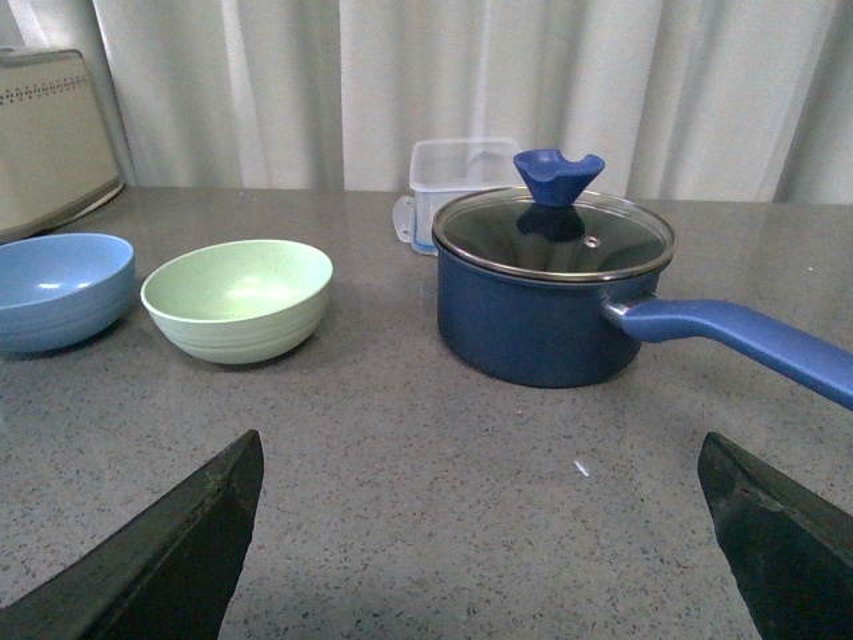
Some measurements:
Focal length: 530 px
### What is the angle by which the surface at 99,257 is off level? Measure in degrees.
64

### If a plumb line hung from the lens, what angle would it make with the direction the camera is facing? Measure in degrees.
60

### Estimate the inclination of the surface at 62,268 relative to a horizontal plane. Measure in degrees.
57

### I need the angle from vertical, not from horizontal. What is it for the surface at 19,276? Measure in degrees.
31

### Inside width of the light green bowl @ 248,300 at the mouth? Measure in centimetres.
12.8

